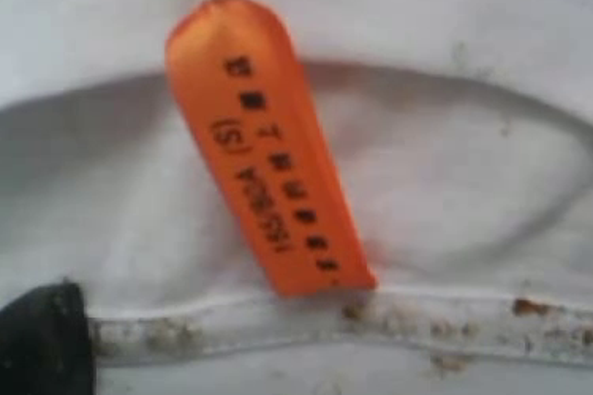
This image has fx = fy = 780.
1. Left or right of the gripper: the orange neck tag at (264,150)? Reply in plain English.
It's left for the orange neck tag at (264,150).
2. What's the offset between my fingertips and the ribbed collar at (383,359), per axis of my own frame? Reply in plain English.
0.1 inches right, 0.3 inches down and 0.2 inches forward to get there.
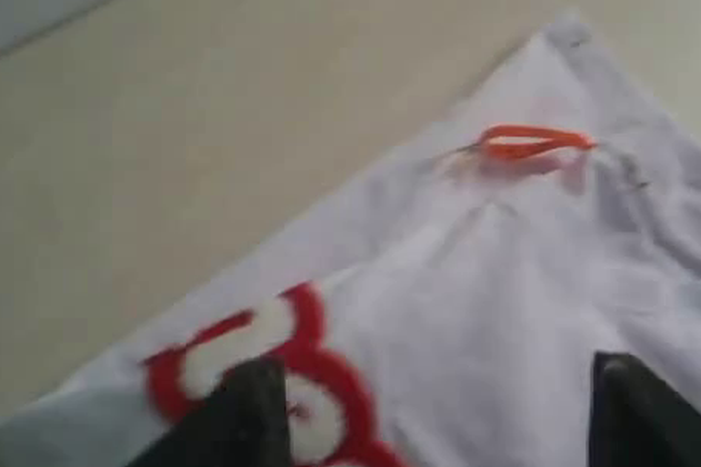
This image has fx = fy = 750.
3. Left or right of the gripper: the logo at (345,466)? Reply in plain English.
It's left for the logo at (345,466).
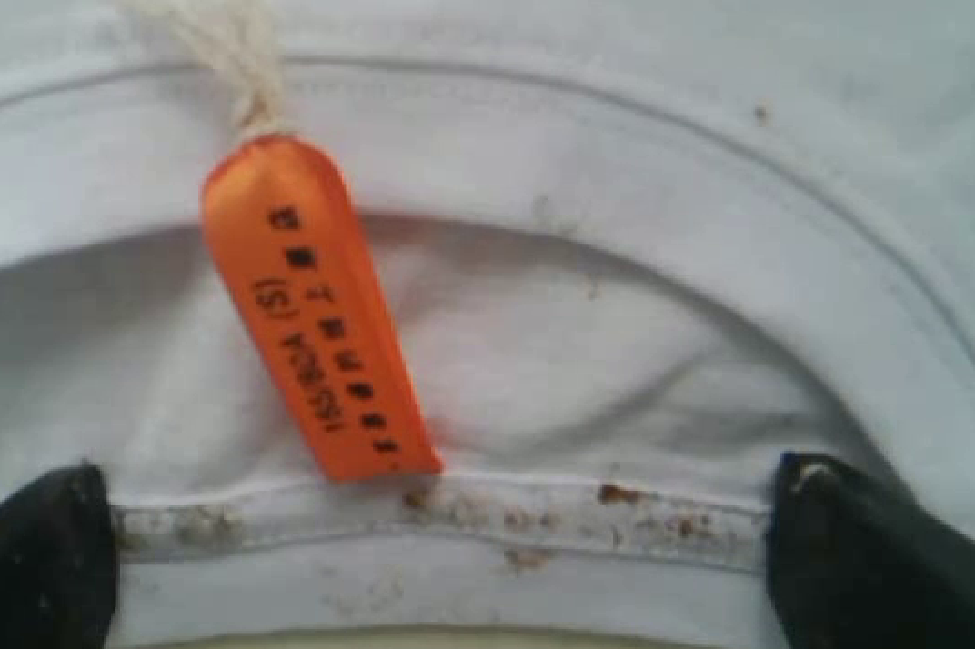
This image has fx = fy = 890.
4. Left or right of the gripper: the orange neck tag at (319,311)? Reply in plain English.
It's left for the orange neck tag at (319,311).
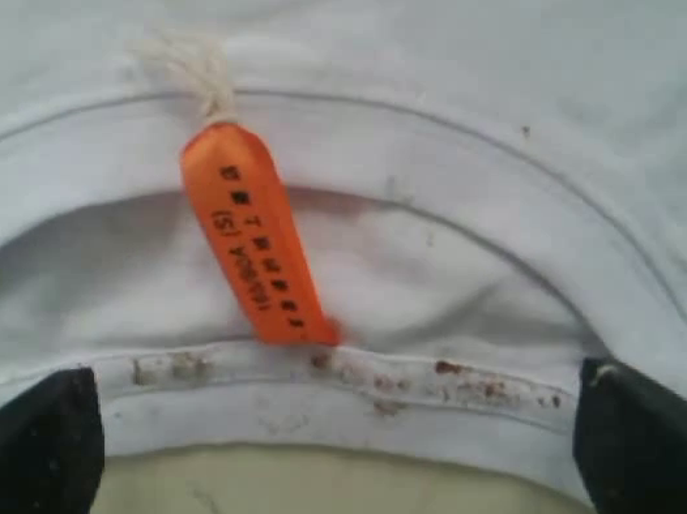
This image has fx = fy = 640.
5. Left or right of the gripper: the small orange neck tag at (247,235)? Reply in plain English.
It's left for the small orange neck tag at (247,235).
